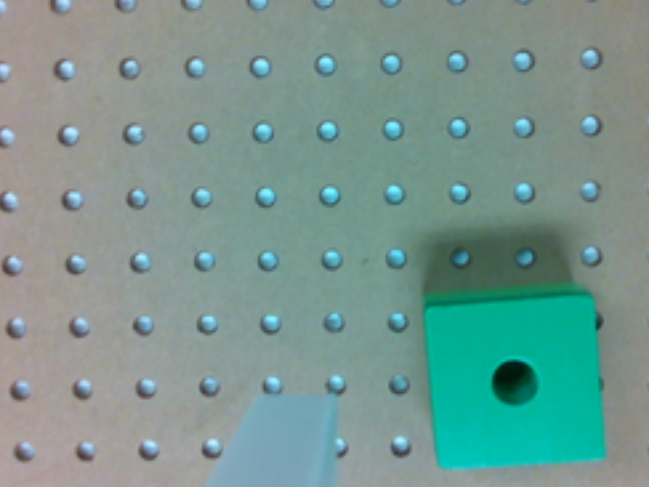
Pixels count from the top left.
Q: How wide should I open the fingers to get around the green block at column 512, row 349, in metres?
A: 0.058
